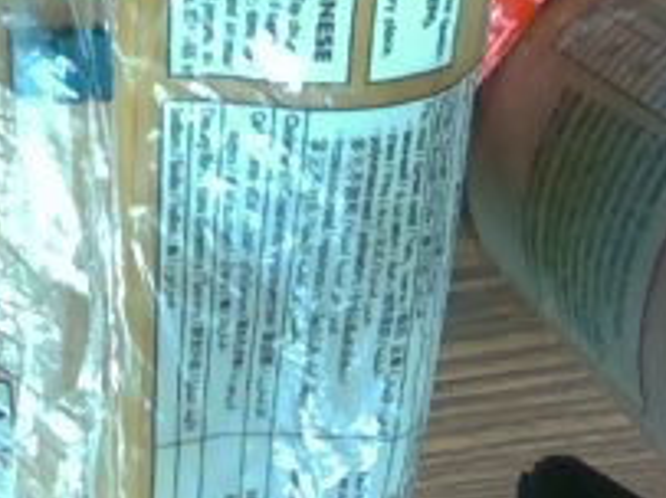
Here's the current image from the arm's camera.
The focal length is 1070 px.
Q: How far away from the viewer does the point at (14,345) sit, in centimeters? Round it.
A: 12
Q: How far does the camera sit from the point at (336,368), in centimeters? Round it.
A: 14
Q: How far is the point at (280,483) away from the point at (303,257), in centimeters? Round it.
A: 3
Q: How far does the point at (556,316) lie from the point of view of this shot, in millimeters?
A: 151
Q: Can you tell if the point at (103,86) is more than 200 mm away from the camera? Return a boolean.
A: false
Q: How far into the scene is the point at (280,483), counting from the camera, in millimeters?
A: 142
